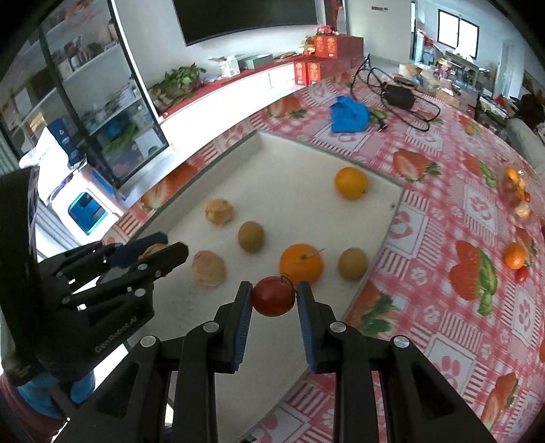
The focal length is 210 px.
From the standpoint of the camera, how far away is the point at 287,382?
5.29 inches

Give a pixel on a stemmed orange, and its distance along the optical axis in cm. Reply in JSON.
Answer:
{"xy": [300, 263], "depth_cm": 15.6}

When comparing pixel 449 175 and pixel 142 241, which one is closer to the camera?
pixel 142 241

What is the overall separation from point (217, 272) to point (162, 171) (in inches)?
53.57

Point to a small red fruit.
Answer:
(520, 274)

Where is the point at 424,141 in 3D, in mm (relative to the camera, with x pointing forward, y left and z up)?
(281, -270, 164)

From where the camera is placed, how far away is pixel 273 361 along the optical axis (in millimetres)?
145

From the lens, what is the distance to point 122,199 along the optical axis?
3.538 ft

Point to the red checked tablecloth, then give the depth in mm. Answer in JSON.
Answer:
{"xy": [439, 218], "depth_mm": 196}

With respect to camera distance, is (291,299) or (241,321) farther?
(291,299)

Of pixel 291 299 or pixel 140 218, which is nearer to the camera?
pixel 291 299

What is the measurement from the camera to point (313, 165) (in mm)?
252

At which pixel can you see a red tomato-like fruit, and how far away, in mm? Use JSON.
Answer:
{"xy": [273, 295], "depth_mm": 106}

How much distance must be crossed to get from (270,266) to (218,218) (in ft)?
0.239

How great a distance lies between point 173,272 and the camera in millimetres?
197

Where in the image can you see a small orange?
(514, 256)

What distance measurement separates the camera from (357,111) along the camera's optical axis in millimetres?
306

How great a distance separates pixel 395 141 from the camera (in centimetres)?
28.2

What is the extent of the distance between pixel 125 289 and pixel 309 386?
15.0 centimetres

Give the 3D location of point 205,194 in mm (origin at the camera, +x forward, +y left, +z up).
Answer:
(251, 87, 48)

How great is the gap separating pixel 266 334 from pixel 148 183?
140.1 cm

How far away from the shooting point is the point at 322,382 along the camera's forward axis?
0.433 feet
